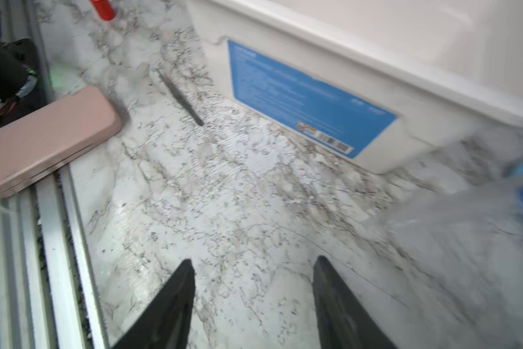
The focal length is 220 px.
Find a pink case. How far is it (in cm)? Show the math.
Pixel: (32, 147)
Edge pixels: (26, 115), (55, 169)
Apparent size = sqrt((55 - 26)^2 + (169 - 115)^2) = 61 px
Real size: about 7.3 cm
Distance from the camera = focal length * real size / apparent size = 220 * 7.3 / 61 = 26.3 cm
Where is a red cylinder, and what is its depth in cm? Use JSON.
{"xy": [99, 0], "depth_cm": 38.8}
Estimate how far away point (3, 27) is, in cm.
40.5
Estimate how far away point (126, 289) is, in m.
0.24
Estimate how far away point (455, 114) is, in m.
0.17
